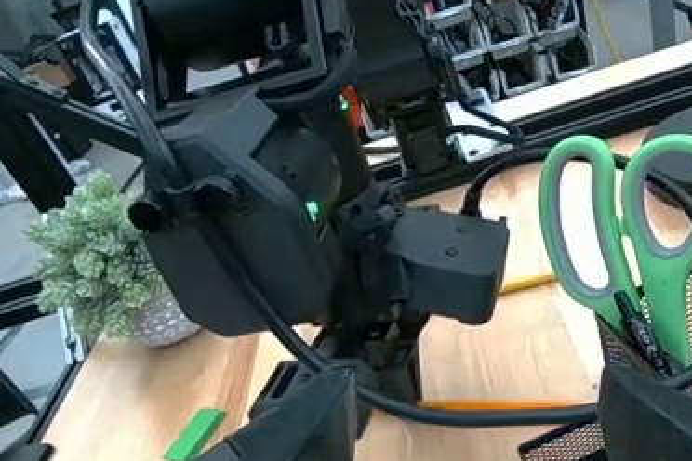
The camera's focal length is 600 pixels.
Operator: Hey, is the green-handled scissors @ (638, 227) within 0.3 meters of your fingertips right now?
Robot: yes
